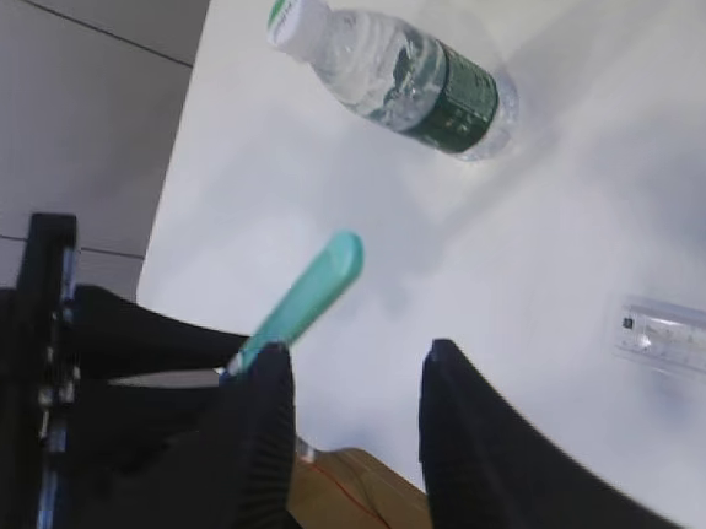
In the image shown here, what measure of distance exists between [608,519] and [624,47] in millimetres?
355

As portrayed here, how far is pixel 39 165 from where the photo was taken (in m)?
1.281

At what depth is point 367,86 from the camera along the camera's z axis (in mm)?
329

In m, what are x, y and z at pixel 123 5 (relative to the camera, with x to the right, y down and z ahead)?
(-0.487, -0.550, 1.265)

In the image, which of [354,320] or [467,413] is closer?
[467,413]

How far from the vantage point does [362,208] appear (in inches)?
19.78

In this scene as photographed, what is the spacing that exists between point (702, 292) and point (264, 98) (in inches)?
18.46

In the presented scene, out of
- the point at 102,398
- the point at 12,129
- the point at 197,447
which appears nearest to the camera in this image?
the point at 197,447

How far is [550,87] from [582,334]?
15.9cm

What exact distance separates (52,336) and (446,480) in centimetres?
14.8

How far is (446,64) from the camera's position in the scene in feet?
1.137

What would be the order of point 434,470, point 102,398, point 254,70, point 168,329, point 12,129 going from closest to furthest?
point 434,470 < point 102,398 < point 168,329 < point 254,70 < point 12,129

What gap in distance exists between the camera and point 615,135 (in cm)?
35.1

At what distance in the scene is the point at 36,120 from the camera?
49.08 inches

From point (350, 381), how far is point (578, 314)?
200 millimetres

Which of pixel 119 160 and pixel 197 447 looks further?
pixel 119 160

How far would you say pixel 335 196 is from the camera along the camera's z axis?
53.1 cm

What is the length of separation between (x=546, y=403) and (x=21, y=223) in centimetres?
125.7

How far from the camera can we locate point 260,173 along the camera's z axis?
625 millimetres

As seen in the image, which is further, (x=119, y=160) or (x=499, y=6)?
(x=119, y=160)

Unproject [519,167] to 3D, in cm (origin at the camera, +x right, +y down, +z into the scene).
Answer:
(11.0, -6.4, 39.5)

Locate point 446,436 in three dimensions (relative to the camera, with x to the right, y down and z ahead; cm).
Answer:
(1.5, 2.7, 9.5)

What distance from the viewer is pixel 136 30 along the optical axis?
1.297 m
